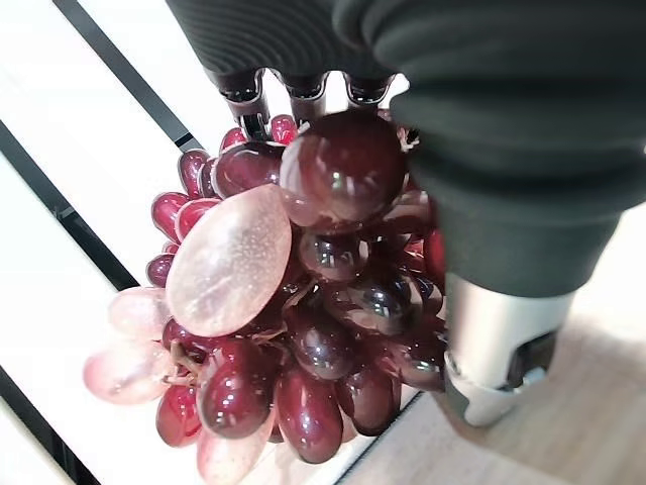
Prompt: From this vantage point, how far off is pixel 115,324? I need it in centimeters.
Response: Roughly 11.9 centimeters from the viewpoint.

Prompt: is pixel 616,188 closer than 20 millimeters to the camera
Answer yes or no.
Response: No.

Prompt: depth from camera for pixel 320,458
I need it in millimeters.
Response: I'd estimate 104 millimeters.

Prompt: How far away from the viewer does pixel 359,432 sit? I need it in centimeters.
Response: Approximately 10.7 centimeters.

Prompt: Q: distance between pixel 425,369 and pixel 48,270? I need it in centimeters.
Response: That's roughly 17.7 centimeters.

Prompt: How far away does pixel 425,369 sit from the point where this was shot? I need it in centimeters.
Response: 9.5 centimeters.

